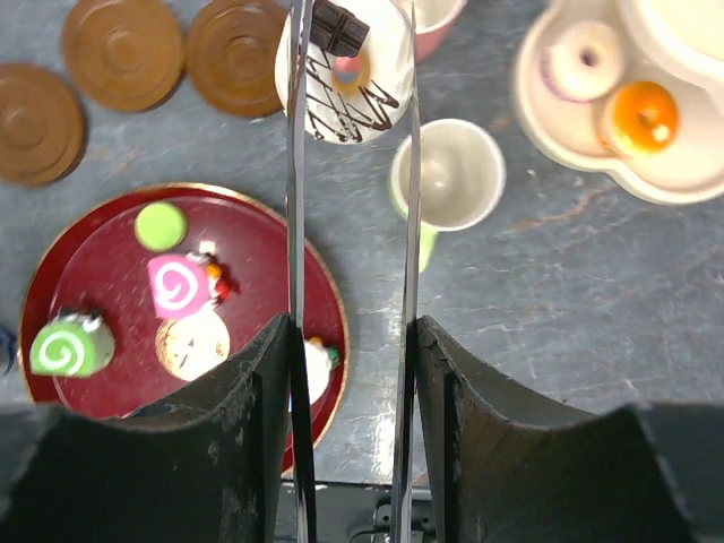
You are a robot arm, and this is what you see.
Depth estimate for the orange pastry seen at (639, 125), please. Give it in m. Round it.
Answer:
Somewhere near 0.39 meters.
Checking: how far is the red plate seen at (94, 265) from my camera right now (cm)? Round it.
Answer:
It's roughly 42 centimeters from the lens.
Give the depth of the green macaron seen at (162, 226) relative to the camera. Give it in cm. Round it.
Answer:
Somewhere near 41 centimeters.
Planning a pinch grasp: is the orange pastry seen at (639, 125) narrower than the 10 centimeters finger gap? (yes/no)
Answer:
yes
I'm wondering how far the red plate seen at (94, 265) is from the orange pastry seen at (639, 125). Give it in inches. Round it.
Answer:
Somewhere around 20 inches.
